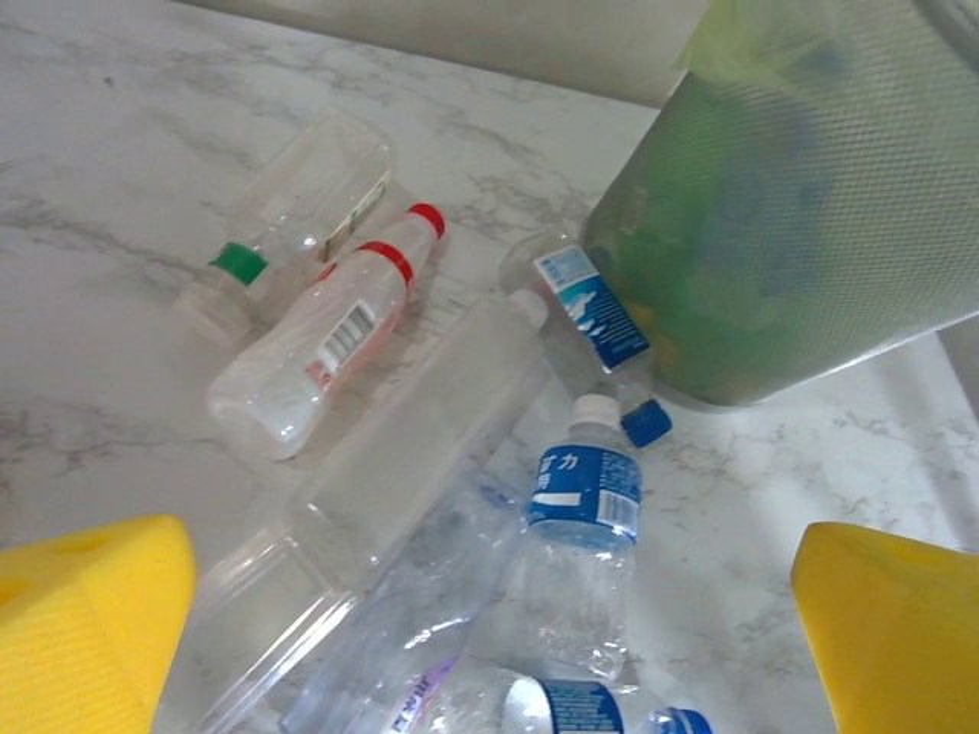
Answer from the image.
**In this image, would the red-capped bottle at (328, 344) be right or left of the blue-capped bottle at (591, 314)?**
Left.

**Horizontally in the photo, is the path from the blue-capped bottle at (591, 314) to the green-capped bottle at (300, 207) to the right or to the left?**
Left.

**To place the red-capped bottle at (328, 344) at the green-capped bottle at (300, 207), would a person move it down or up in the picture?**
Up.

